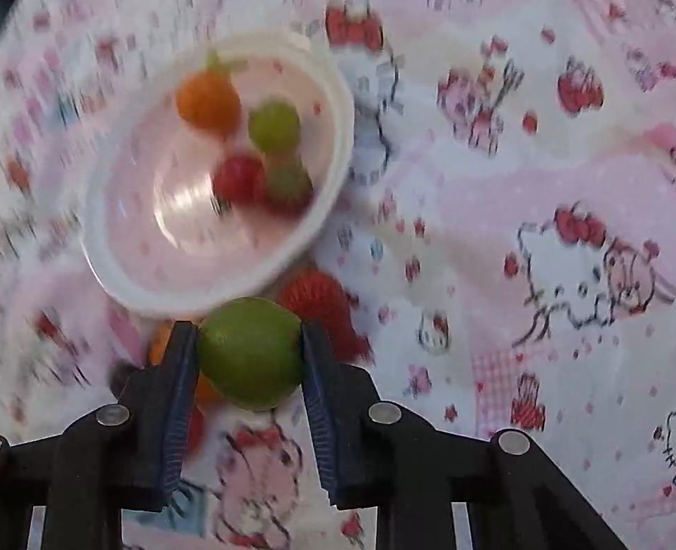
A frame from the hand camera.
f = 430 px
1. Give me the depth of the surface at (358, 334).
approx. 20.3 centimeters
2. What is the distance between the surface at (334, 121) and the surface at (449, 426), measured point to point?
approx. 16.3 centimeters
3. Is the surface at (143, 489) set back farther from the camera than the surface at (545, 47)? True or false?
false
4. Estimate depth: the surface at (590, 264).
approx. 15.6 centimeters
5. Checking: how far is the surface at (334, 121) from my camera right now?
approx. 22.4 centimeters
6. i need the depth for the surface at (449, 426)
approx. 16.6 centimeters
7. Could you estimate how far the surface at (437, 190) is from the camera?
approx. 19.8 centimeters
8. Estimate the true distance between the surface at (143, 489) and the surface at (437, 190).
approx. 17.5 centimeters
